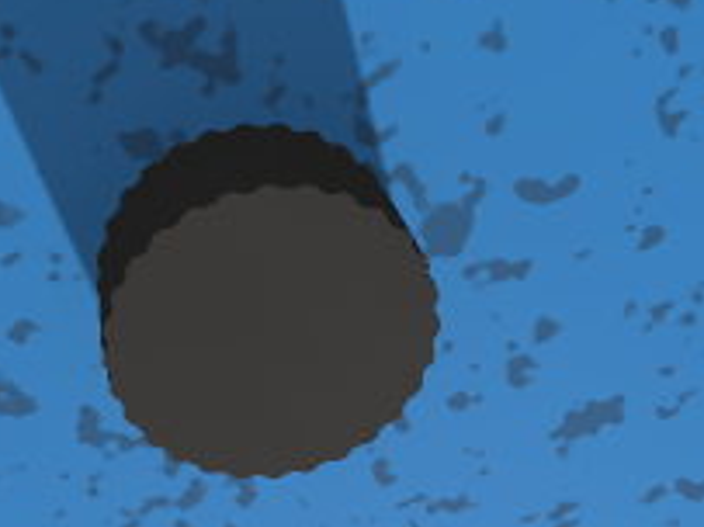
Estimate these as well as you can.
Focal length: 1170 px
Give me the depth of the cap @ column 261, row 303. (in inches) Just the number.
6.2

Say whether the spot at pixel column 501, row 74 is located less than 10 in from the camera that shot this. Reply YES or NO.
YES

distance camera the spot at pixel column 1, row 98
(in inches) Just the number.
6.3

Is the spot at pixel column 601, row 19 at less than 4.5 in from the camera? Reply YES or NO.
NO

